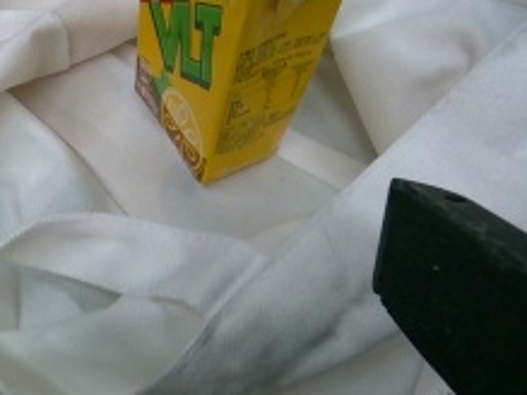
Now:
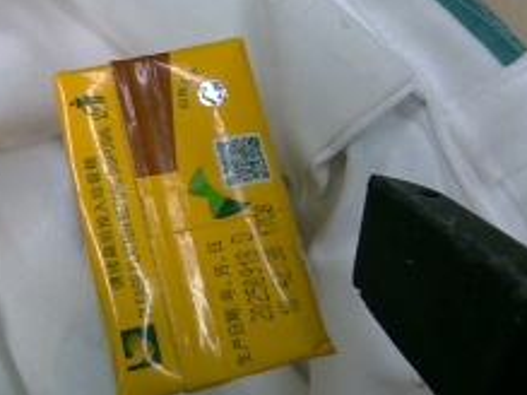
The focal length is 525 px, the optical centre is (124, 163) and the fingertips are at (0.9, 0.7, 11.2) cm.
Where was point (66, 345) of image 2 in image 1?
[166, 194]
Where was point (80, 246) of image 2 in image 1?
[153, 120]
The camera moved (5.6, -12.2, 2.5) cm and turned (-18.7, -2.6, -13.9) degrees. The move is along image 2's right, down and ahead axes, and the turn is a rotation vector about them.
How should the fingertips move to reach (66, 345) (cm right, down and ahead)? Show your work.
Match in image 1: (166, 194)
Lens distortion: small
Without the rotation = (166, 194) rotated by (18.7, 2.6, 13.9) degrees = (204, 33)
Shift in y = 33 − 345 = -312 px
Pixels from centre = 33 − 163 = -130 px
Depth = (focal length × move down − pixels from centre × move ahead) / shift = (525 × (-12.2) − (-130) × 2.5) / (-312) = (-6405 − (-325)) / (-312) = -6080 / (-312) = 19.5 cm
Right of the camera = (x − centre x) × depth / focal length = (66 − 124) × 19.5 / 525 = -2.2 cm
Down from the camera = (y − centre y) × depth / focal length = (345 − 163) × 19.5 / 525 = 6.8 cm
Offset = (right, down, depth) − fingertips = (-2.2, 6.8, 19.5) − (0.9, 0.7, 11.2) = (-3.1, 6.1, 8.3) cm
Between the fingers? no
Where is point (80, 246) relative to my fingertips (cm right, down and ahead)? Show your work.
Match in image 1: (153, 120)
Lens distortion: small
Without the rotation = (153, 120) rotated by (18.7, 2.6, 13.9) degrees = (213, -50)
Shift in y = -50 − 246 = -296 px
Pixels from centre = -50 − 163 = -213 px
Depth = (focal length × move down − pixels from centre × move ahead) / shift = (525 × (-12.2) − (-213) × 2.5) / (-296) = (-6405 − (-532.5)) / (-296) = -5872.5 / (-296) = 19.8 cm
Right of the camera = (x − centre x) × depth / focal length = (80 − 124) × 19.8 / 525 = -1.7 cm
Down from the camera = (y − centre y) × depth / focal length = (246 − 163) × 19.8 / 525 = 3.1 cm
Offset = (right, down, depth) − fingertips = (-1.7, 3.1, 19.8) − (0.9, 0.7, 11.2) = (-2.6, 2.4, 8.6) cm
Between the fingers? no
